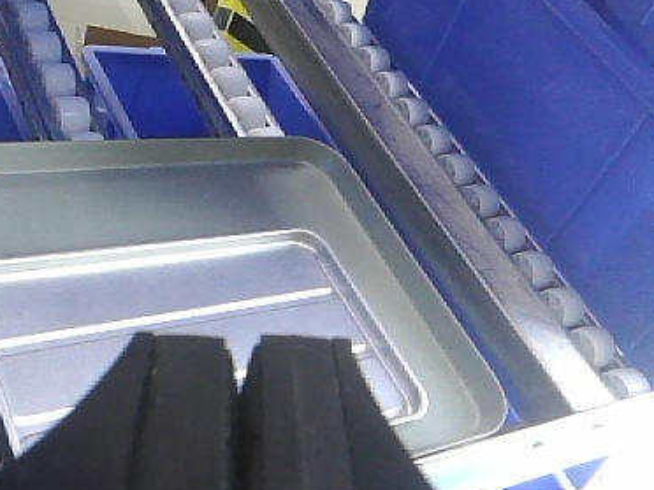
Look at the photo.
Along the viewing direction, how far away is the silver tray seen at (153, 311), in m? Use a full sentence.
The camera is separated from the silver tray seen at (153, 311) by 0.458m.
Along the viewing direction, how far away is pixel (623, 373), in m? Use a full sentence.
The camera is separated from pixel (623, 373) by 0.614m.
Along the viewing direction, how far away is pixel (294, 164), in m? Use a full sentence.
The camera is separated from pixel (294, 164) by 0.619m.
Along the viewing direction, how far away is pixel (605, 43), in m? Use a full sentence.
The camera is separated from pixel (605, 43) by 0.603m.
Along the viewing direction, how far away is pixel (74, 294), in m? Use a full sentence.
The camera is separated from pixel (74, 294) by 0.442m.
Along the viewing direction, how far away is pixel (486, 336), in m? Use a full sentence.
The camera is separated from pixel (486, 336) by 0.576m.
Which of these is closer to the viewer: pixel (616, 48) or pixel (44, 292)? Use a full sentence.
In this photo, of pixel (616, 48) and pixel (44, 292), the one closer to the camera is pixel (44, 292).
